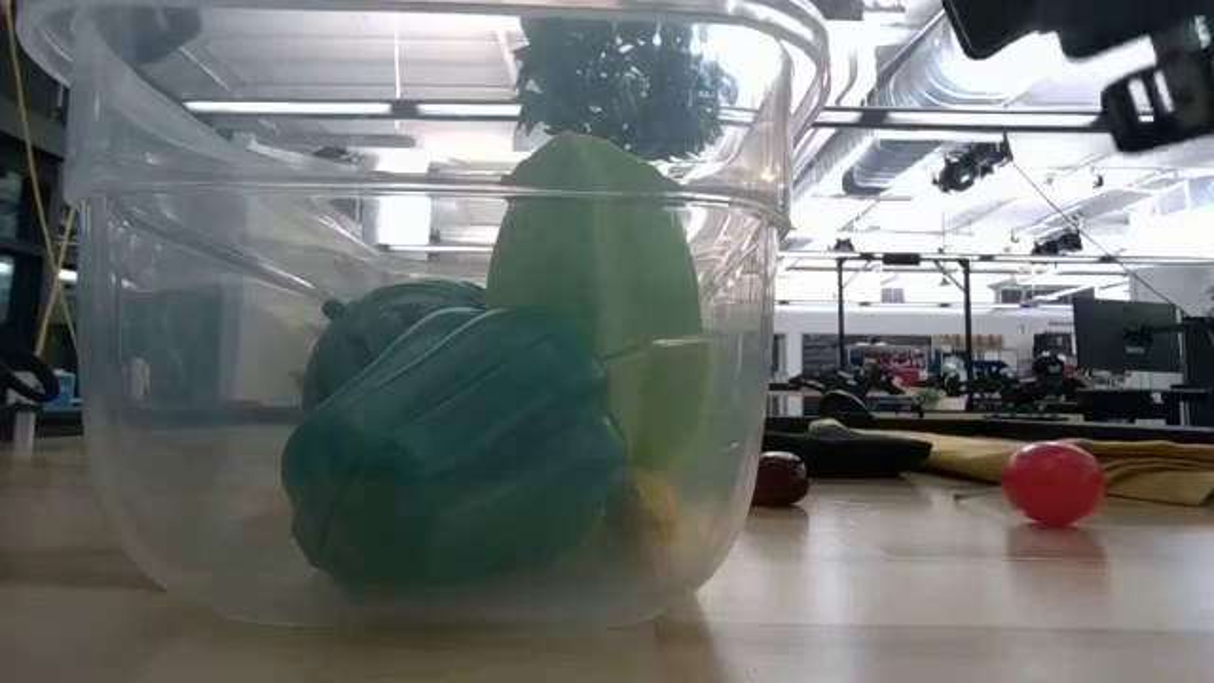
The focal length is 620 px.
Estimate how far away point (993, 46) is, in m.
0.314
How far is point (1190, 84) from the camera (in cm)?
26.4
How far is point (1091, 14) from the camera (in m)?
0.215
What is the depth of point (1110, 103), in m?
0.286
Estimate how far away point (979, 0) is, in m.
0.305
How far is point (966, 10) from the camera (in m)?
0.310
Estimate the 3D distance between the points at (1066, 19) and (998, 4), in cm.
11.1
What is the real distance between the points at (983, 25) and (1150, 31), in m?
0.076
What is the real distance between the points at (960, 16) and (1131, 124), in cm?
9.5
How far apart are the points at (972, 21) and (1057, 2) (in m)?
0.106
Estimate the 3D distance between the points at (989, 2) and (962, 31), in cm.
1.5
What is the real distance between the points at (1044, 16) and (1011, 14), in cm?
10.4
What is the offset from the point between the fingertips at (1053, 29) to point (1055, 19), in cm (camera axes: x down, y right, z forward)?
-0.2, -0.2, -0.3
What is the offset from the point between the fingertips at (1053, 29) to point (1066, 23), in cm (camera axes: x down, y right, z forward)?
0.0, 0.2, -0.4
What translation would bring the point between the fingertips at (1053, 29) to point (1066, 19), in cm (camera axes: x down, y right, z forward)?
-0.1, 0.1, -0.5
